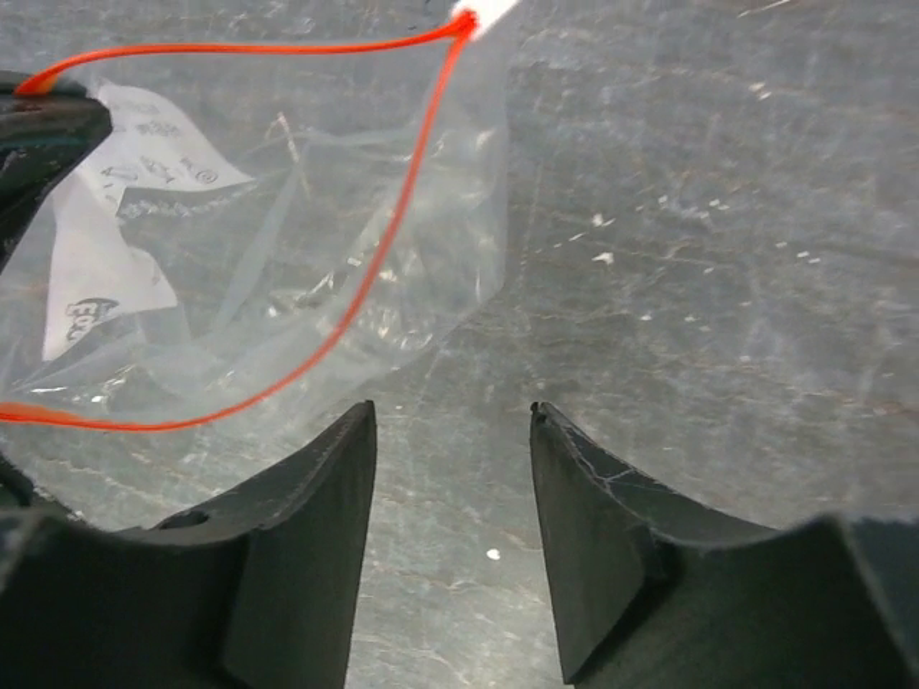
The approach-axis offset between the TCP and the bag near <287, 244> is 22 cm.
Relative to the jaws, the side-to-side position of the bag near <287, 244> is 12 cm left.
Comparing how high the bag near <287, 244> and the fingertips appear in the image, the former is higher.
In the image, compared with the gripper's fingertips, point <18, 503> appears lower.
